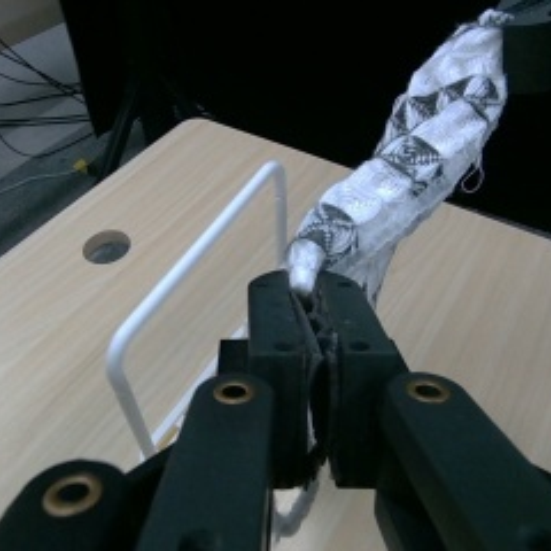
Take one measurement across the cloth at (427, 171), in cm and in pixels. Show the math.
Real size ≈ 2.6 cm
Edges: (382, 137), (453, 191)
Size in the image = √((453 - 382)² + (191 - 137)²) = 89 px
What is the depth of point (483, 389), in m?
0.398
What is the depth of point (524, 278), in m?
0.470
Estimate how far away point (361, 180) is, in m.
0.132
